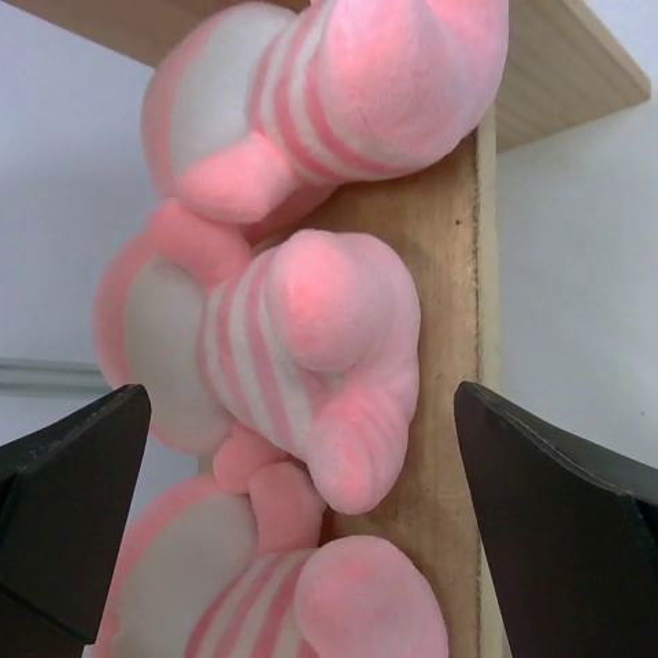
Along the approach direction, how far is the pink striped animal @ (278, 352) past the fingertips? 1.2 inches
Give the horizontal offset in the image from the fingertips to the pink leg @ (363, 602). right: 0.7 inches
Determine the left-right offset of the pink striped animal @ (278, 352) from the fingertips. left: 0.3 inches
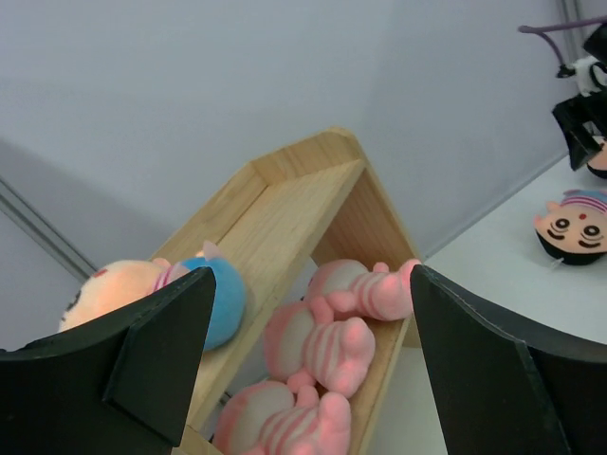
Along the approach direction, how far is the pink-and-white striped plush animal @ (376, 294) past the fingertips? 6.5 inches
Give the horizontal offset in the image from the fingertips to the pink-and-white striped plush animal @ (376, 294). right: 3.4 inches
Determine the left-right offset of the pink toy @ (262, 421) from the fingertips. left: 2.1 inches
